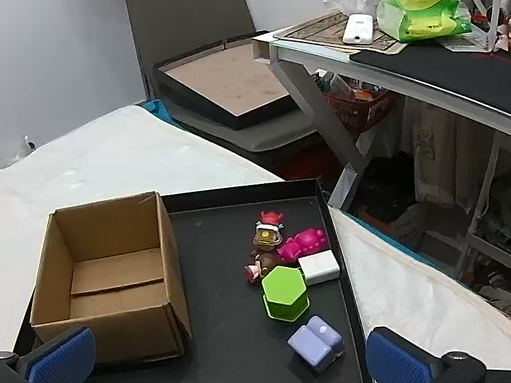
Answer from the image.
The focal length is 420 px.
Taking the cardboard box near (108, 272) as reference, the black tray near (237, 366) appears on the right side in the photo.
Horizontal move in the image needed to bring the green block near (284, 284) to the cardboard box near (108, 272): left.
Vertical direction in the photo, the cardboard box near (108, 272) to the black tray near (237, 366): down.
